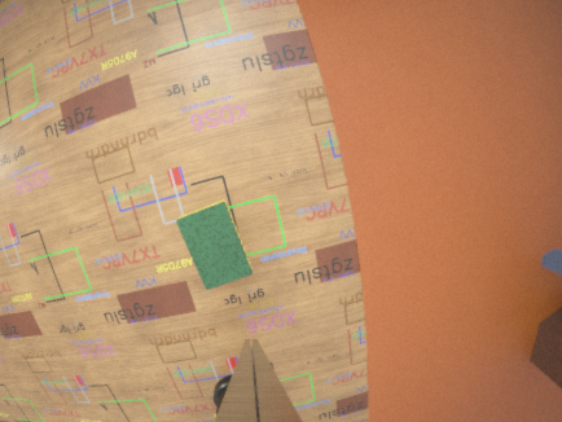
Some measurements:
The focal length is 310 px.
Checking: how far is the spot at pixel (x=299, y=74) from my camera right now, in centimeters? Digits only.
38.7
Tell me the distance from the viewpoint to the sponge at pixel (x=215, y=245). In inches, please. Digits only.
15.0
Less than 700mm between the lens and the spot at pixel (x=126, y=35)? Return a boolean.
True
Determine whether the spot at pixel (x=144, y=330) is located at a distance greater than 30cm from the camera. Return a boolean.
True
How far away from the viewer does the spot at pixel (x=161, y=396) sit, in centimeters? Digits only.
44.5
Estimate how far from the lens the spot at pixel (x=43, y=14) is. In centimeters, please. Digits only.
31.1
